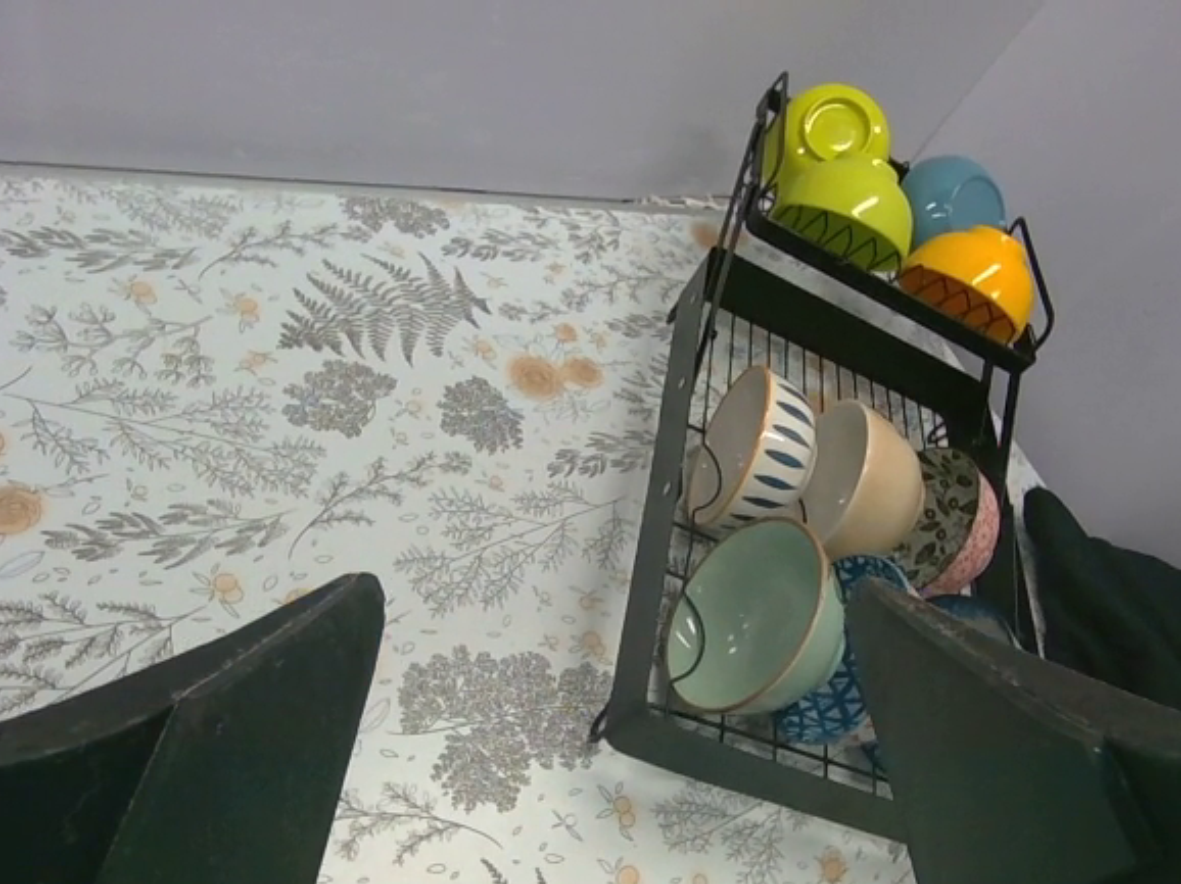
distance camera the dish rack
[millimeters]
675 millimetres or so.

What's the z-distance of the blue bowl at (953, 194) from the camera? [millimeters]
About 674 millimetres.

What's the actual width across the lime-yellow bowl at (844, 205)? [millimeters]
Maybe 95 millimetres.

